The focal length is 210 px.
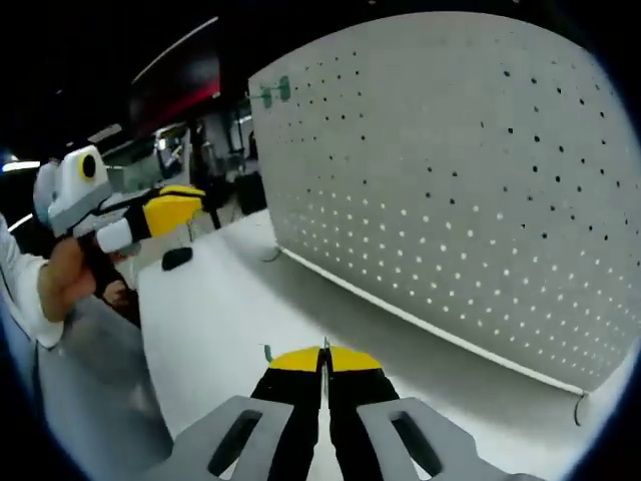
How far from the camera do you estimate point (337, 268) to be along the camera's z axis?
347mm

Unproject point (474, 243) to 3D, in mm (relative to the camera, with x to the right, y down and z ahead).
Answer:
(146, -4, 169)

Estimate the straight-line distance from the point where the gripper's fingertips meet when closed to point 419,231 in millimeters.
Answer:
143

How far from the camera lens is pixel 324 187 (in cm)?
28.7

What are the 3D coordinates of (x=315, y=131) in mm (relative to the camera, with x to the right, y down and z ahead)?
(-11, -151, 248)

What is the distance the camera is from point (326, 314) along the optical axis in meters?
0.30

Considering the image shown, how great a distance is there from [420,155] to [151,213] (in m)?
0.25

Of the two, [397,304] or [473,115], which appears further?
[397,304]

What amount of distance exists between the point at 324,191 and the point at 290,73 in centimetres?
18.6

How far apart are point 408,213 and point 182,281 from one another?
456 millimetres

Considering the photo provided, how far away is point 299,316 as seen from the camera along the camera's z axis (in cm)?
30.4

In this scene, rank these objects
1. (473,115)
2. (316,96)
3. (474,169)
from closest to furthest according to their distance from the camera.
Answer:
(473,115) < (474,169) < (316,96)

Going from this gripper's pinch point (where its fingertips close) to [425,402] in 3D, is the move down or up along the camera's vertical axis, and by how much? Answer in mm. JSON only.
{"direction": "down", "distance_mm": 116}

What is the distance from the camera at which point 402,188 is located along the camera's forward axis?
205 millimetres

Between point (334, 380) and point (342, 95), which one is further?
point (342, 95)

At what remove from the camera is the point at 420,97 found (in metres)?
0.14

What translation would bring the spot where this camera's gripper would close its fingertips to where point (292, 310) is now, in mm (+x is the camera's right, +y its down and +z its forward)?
(-59, 42, 187)

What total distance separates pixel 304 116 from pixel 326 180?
96mm

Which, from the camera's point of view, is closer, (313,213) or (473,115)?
(473,115)

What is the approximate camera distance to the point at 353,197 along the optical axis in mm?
258

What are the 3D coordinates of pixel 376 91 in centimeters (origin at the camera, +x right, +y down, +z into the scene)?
(5.2, -15.7, 16.8)

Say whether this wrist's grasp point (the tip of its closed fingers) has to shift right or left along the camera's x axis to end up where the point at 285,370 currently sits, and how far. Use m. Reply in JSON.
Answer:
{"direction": "left", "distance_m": 0.027}

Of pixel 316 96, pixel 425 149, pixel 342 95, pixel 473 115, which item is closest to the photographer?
pixel 473 115

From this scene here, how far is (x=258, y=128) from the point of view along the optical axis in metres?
0.33

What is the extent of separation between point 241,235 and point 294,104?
39.3 centimetres

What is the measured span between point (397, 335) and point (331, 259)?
16.1 centimetres

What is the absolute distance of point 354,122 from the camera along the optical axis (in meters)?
0.20
